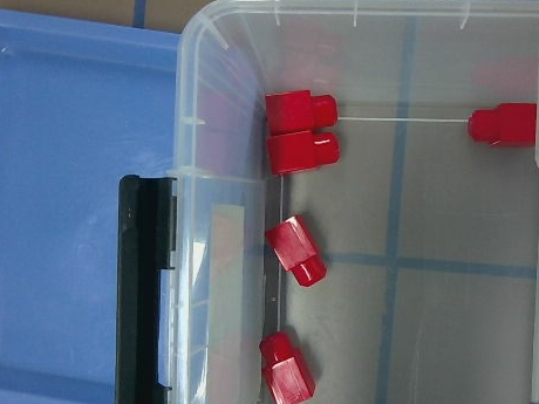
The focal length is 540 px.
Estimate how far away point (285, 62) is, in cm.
37.8
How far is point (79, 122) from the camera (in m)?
0.478
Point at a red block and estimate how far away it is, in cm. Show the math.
Location: (285, 371)
Opposite edges: (269, 336), (298, 401)
Size in the image = √((298 - 269)² + (401 - 336)²) = 71 px
Physical size ≈ 5.7 cm
Depth = focal length × physical size / size in the image = 540 × 5.7 / 71 = 43.4 cm
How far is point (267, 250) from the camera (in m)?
0.471
